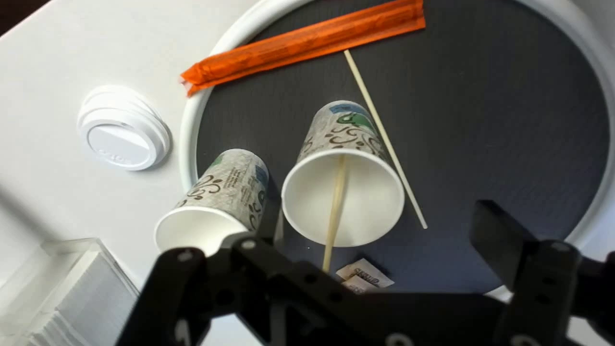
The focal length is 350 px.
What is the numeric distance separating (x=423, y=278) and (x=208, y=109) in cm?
33.4

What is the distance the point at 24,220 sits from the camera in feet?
1.610

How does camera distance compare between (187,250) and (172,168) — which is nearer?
(187,250)

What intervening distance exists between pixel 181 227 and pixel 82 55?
8.11 inches

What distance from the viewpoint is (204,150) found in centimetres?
37.5

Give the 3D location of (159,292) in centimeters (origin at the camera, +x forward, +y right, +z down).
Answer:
(9.1, -3.9, 3.1)

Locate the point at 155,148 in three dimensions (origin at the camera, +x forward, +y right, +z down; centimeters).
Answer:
(37.7, -16.5, -2.8)

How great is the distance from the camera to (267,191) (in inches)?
15.67

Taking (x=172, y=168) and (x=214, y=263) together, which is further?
(x=172, y=168)

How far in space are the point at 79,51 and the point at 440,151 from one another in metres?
0.367

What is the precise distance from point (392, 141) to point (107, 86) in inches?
11.61

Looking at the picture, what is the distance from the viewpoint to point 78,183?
0.443m

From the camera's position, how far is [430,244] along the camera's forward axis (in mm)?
422

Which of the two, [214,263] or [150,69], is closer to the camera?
[214,263]

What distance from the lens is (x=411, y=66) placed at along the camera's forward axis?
0.304m

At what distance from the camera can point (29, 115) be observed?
390 millimetres

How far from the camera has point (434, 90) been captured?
31.4cm

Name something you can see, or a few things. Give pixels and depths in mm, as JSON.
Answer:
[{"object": "napkin holder", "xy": [81, 288], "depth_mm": 466}]
